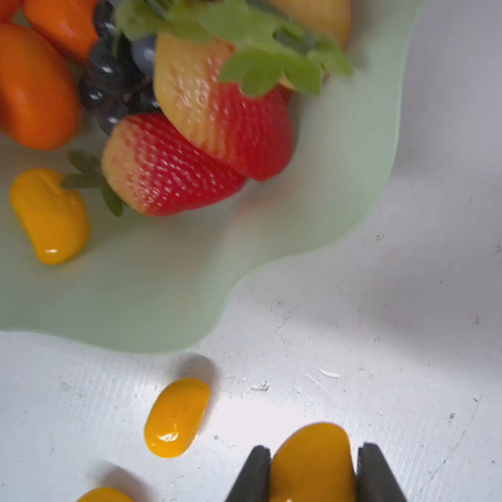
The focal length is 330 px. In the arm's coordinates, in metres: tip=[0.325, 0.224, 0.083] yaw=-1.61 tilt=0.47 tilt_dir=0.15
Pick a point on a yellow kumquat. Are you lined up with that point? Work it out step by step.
Yellow kumquat: pixel (311, 497)
Going straight down, the gripper lands at: (299, 462)
Offset right in the image ≈ 0.004 m
Offset up in the image ≈ 0.001 m
Image right, in the arm's axes = (cos(yaw), sin(yaw)) = (cos(-1.61), sin(-1.61)) = (-0.039, -0.999)
Image up, in the arm's axes = (-sin(yaw), cos(yaw)) = (0.999, -0.039)
Move = offset right × image right + offset up × image up = 0.004 × (-0.039, -0.999) + 0.001 × (0.999, -0.039) = (0.001, -0.004) m
New position = tip + move = (0.325, 0.224) + (0.001, -0.004) = (0.326, 0.220) m
Distance to move = √(0.001² + (-0.004)²) = 0.004 m
Lined up (within 0.02 m)? 0.004 < 0.02, so yes
